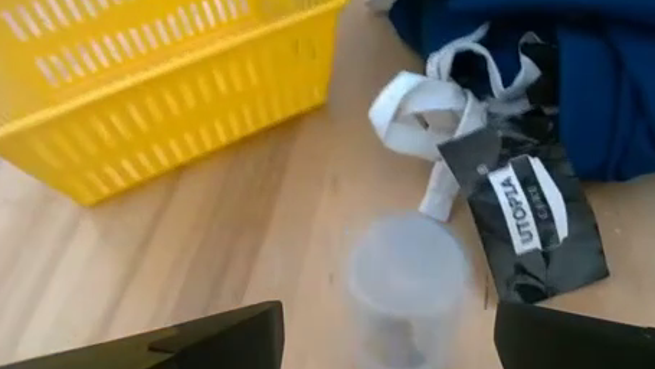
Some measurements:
> Width of the black packet at column 544, row 254 please.
41 millimetres
> At what distance from the camera does the black packet at column 544, row 254 appear?
169 millimetres
> Give an estimate of the distance between the black packet at column 544, row 254 and the yellow basket at column 157, row 101.
157 millimetres
> How long is the black packet at column 544, row 254 in actual size?
68 millimetres
> How far away from the viewer does the yellow basket at column 157, row 101 sit?
180 millimetres
